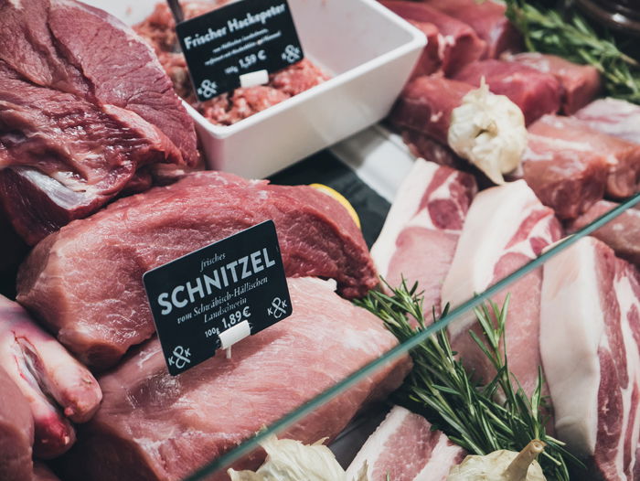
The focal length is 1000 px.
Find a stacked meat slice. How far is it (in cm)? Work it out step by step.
Location: (495, 259)
Endpoints: (491, 378), (507, 184)
Apparent size = √((507 - 491)² + (378 - 184)²) = 195 px
Real size ≈ 12.7 cm
Distance from the camera = focal length × real size / apparent size = 1000 × 12.7 / 195 = 65.1 cm
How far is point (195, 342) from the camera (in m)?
0.52
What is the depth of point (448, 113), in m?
0.75
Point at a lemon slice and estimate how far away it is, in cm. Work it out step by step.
Location: (339, 199)
Endpoints: (310, 184), (359, 219)
Apparent size = √((359 - 310)² + (219 - 184)²) = 60 px
Real size ≈ 4.4 cm
Distance from the camera = focal length × real size / apparent size = 1000 × 4.4 / 60 = 73.3 cm
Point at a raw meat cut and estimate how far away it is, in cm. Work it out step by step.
Location: (168, 232)
Endpoints: (17, 295), (346, 213)
Apparent size = √((346 - 17)² + (295 - 213)²) = 339 px
Real size ≈ 18.6 cm
Distance from the camera = focal length × real size / apparent size = 1000 × 18.6 / 339 = 54.9 cm
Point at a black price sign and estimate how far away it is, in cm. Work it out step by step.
Location: (218, 295)
Endpoints: (159, 337), (278, 251)
Apparent size = √((278 - 159)² + (337 - 251)²) = 147 px
Real size ≈ 7.6 cm
Distance from the camera = focal length × real size / apparent size = 1000 × 7.6 / 147 = 51.7 cm
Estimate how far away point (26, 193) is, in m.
0.55
